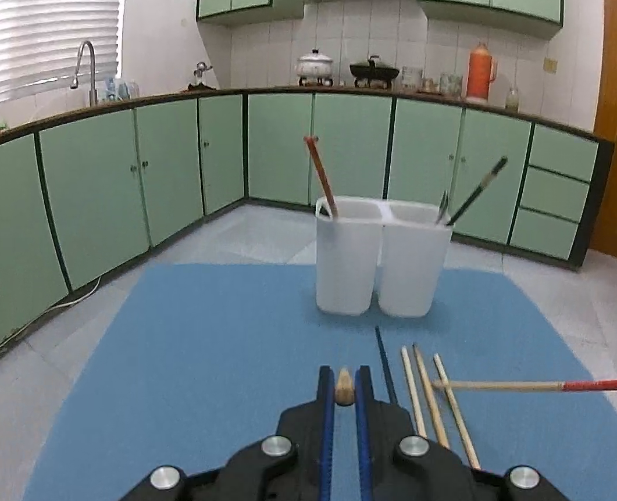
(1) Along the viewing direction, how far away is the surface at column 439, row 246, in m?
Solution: Somewhere near 0.37 m.
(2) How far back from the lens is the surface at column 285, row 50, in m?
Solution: That's 2.45 m.
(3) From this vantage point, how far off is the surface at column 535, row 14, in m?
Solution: Estimated at 1.28 m.
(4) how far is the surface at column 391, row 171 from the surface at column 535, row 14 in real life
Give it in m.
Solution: It comes to 1.26 m.
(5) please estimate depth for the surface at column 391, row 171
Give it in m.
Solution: 1.93 m, roughly.
